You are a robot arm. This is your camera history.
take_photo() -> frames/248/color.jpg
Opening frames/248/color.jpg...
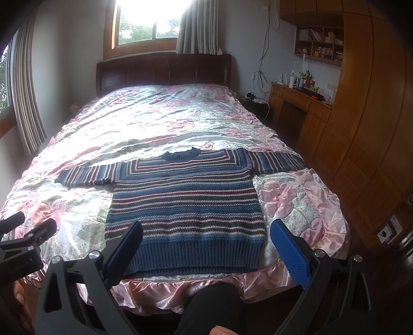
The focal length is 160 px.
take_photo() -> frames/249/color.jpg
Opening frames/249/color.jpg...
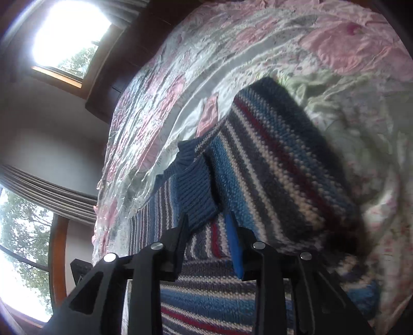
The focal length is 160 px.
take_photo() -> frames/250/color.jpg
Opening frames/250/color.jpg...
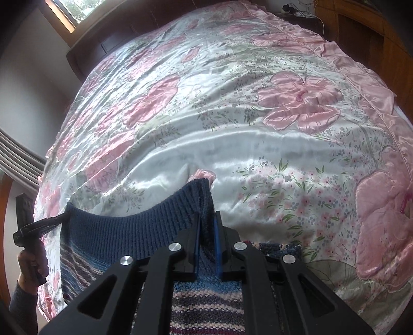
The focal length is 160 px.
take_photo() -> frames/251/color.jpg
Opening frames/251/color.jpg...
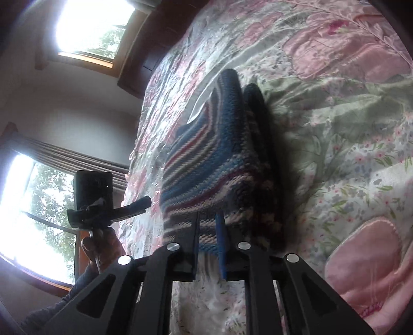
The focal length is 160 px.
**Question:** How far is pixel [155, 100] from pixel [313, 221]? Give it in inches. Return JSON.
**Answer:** {"value_in": 54}

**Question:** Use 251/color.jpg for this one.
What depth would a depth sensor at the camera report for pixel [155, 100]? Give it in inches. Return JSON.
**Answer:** {"value_in": 46}

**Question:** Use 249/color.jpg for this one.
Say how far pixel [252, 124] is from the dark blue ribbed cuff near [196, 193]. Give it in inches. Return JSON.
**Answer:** {"value_in": 4}

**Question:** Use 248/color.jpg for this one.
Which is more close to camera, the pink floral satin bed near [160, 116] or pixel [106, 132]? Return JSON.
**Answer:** {"value": "pixel [106, 132]"}

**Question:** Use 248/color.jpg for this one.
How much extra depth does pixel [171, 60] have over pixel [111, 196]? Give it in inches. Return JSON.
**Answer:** {"value_in": 41}

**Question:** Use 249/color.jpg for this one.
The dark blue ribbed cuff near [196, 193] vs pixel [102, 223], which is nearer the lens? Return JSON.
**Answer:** {"value": "dark blue ribbed cuff near [196, 193]"}

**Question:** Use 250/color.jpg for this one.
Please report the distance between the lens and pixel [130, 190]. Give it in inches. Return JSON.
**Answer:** {"value_in": 10}

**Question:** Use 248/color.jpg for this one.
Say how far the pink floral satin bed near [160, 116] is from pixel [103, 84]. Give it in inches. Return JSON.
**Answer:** {"value_in": 51}

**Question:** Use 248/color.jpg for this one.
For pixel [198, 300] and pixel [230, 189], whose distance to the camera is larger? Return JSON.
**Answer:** {"value": "pixel [230, 189]"}

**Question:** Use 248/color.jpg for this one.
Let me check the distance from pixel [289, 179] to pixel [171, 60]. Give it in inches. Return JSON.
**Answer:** {"value_in": 74}

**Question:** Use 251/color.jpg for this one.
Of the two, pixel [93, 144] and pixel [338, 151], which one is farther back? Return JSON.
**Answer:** {"value": "pixel [93, 144]"}

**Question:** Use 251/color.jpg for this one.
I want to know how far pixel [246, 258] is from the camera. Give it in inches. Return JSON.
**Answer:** {"value_in": 3}

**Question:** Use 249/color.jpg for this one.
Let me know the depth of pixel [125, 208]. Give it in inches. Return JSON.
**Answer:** {"value_in": 22}

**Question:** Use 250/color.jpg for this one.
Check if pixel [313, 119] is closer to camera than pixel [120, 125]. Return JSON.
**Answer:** {"value": true}

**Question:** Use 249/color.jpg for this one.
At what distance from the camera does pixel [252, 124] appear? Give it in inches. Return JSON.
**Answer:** {"value_in": 6}

